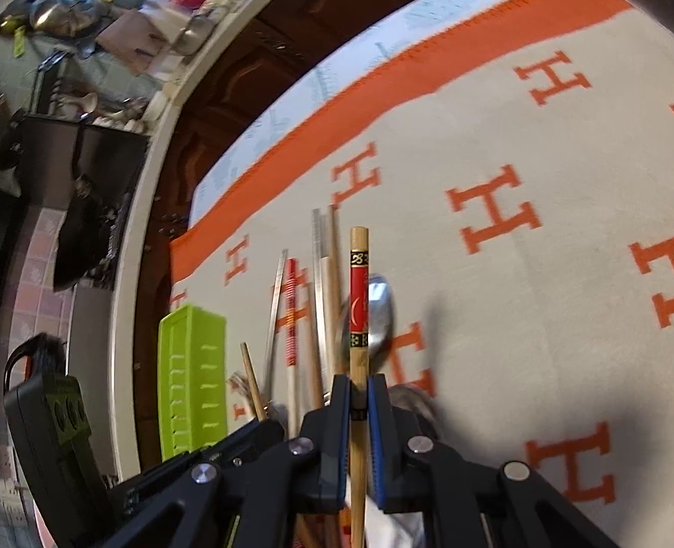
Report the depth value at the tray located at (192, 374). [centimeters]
28.1 centimeters
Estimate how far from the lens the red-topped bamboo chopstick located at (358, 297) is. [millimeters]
118 millimeters
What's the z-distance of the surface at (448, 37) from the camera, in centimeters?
21.4 centimeters
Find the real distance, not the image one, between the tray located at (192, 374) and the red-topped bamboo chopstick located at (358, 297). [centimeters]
24.1 centimeters
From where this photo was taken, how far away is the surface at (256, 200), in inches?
13.7 inches
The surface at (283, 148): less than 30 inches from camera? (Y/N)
Y
